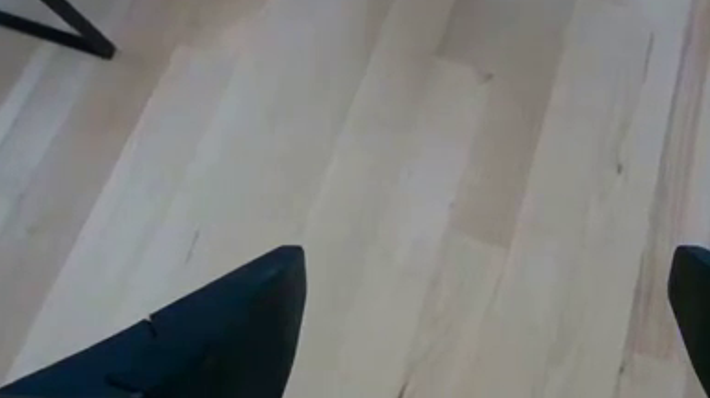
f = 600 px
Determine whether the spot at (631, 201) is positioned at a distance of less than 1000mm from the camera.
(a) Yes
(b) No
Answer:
a
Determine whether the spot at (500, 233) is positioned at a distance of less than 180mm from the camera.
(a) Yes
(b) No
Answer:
b
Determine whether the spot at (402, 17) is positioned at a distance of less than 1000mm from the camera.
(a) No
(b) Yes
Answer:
b
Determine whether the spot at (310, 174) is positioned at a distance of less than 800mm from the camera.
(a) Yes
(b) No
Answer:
a
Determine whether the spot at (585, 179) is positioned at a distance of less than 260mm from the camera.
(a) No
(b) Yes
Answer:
a
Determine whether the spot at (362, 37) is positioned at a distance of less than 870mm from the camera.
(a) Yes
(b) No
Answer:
a
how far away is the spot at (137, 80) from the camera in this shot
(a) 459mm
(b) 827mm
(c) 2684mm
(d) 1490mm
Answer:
a
